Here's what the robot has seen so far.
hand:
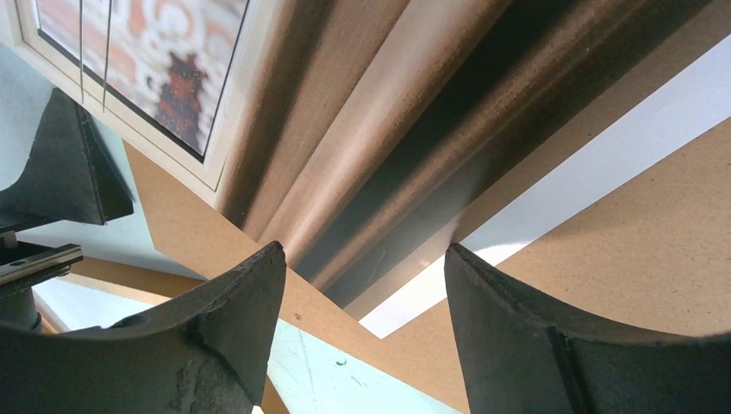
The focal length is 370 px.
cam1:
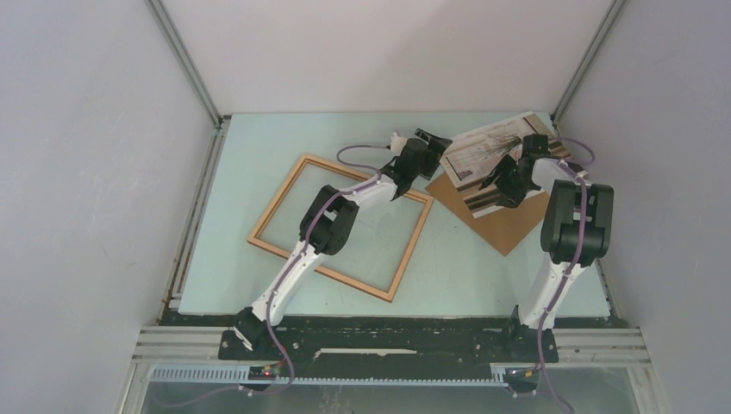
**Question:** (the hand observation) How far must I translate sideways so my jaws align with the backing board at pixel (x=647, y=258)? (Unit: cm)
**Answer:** Should be 9.3 centimeters to the right.

